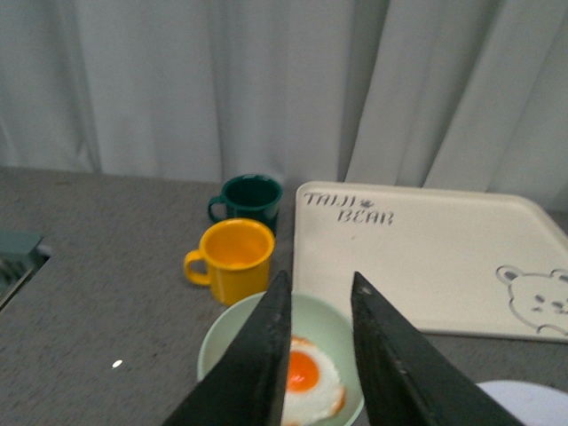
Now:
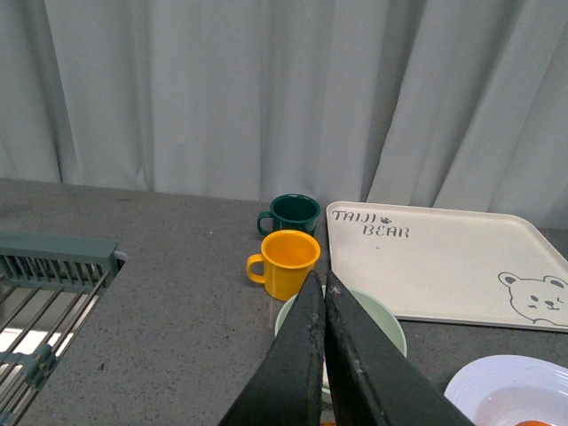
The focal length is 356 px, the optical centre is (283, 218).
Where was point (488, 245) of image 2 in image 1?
[486, 232]
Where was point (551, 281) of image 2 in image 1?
[560, 277]
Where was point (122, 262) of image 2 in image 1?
[47, 258]
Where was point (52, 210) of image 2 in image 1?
out of view
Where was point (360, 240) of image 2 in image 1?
[334, 229]
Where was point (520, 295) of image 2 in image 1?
[522, 294]
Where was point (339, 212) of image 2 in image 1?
[312, 195]
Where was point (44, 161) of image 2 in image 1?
out of view
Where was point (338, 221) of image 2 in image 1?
[310, 205]
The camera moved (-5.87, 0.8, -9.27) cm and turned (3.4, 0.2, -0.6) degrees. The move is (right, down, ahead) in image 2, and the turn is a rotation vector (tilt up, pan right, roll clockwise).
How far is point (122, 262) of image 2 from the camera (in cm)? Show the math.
In image 1: (47, 258)
Lens distortion: small
With the camera's turn undone = (47, 258) rotated by (-3.4, -0.2, 0.6) degrees = (43, 277)
Disparity in x = 43 - 122 = -79 px
Pixels from centre = 43 - 283 = -240 px
Depth = (focal length * move right - pixels from centre * move ahead) / disparity = (356 * (-5.87) - (-240) * (-9.27)) / (-79) = (-2089.72 - 2224.8) / (-79) = -4314.52 / (-79) = 54.6 cm
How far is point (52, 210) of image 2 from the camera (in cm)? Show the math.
In image 1: out of view, so can't triangulate
Depth by eye: about 63.3 cm
